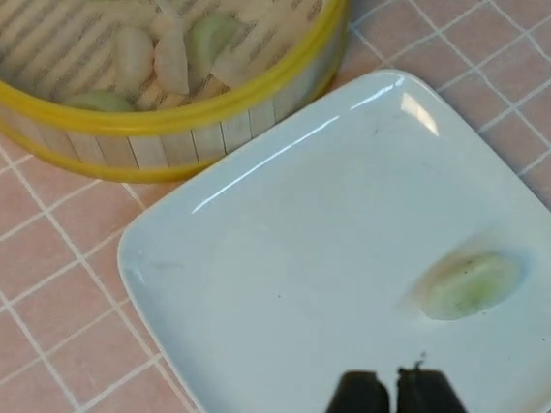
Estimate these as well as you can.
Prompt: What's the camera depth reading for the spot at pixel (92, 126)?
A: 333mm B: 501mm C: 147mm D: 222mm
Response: B: 501mm

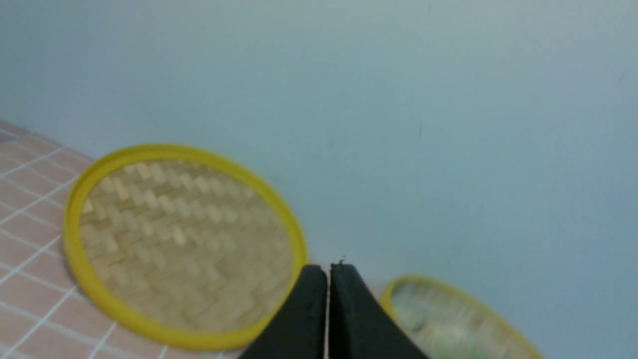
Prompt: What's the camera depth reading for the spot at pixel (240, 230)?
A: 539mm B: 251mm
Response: A: 539mm

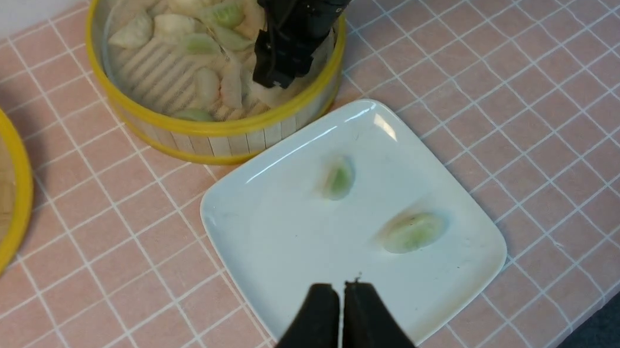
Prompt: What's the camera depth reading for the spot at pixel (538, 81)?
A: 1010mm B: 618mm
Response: B: 618mm

